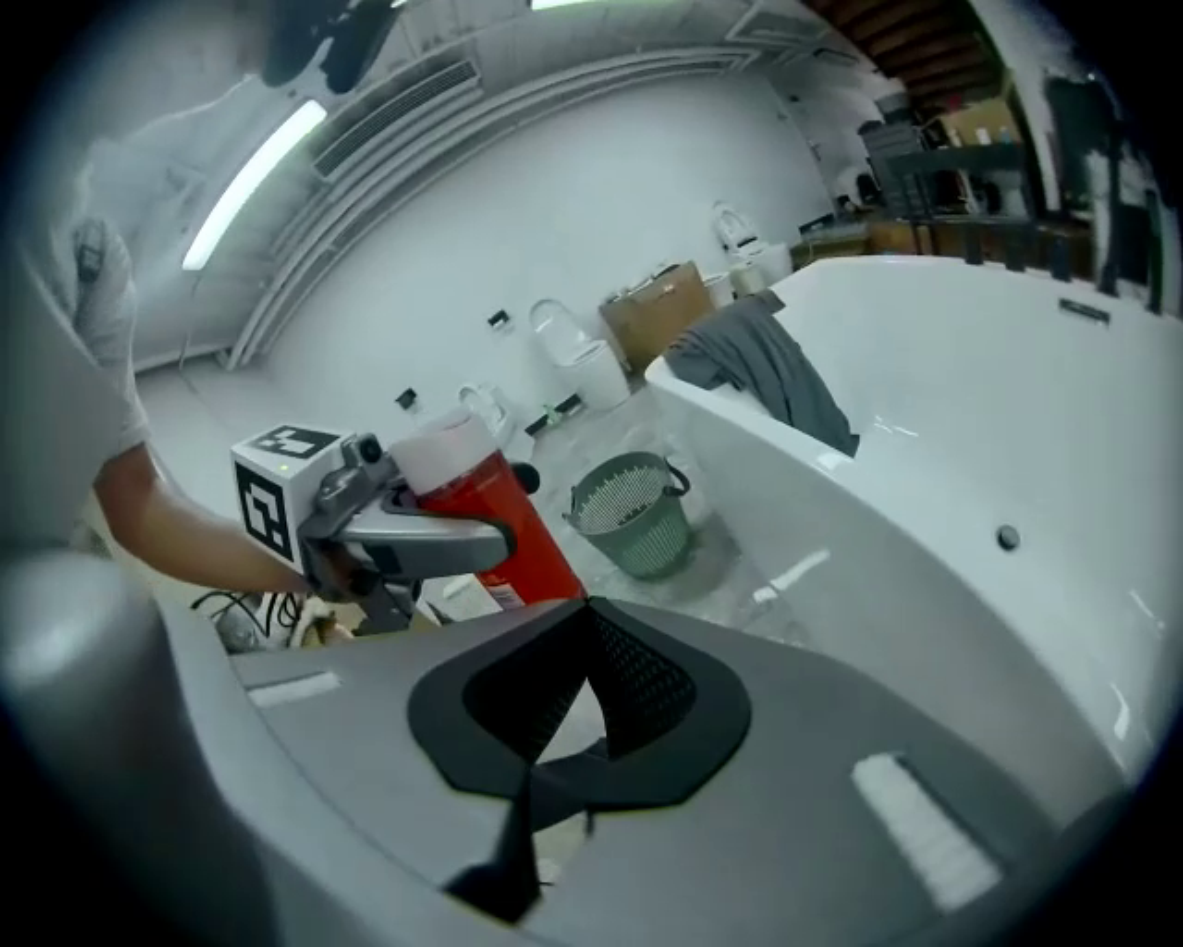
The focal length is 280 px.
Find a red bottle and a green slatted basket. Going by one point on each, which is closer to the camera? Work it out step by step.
Red bottle: at (525, 539), depth ≈ 16.4 cm
Green slatted basket: at (627, 509), depth ≈ 101.3 cm
Depths: 16.4 < 101.3
Closer to the camera: red bottle
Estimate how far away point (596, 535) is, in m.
0.717
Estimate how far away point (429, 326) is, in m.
2.085
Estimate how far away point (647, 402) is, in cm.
186.2
